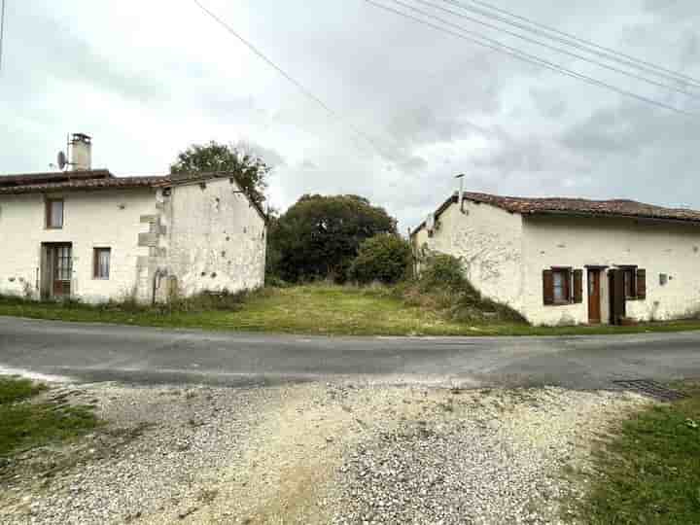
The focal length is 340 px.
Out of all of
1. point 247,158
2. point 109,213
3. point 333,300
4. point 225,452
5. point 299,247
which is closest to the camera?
point 225,452

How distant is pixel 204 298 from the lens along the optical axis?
45.2 feet

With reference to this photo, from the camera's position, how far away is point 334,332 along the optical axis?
9.85m

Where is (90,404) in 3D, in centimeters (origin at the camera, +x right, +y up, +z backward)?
(-325, -178, -427)

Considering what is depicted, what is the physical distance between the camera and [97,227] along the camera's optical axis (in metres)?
12.7

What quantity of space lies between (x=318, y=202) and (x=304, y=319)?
27.4 meters

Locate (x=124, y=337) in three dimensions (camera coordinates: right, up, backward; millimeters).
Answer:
(-5330, -1784, -8062)

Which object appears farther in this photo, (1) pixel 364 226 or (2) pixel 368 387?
(1) pixel 364 226

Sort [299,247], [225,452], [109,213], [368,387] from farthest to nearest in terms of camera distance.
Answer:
[299,247], [109,213], [368,387], [225,452]

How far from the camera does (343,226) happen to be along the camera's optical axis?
37.0 metres

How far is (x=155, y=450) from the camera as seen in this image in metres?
3.22

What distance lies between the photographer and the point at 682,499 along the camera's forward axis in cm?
265

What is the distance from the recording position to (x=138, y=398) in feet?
14.9

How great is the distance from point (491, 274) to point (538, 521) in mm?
12547

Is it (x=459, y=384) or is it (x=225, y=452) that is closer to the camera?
(x=225, y=452)

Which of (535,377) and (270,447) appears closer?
(270,447)

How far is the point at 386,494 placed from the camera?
267 cm

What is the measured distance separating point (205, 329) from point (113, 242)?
610cm

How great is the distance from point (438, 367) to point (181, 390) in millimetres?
4322

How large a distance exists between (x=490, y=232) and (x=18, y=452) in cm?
1440

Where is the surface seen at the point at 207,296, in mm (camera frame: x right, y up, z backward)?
(-5990, -1411, -14320)

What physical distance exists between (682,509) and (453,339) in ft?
21.9

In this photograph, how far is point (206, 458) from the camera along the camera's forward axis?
3100mm
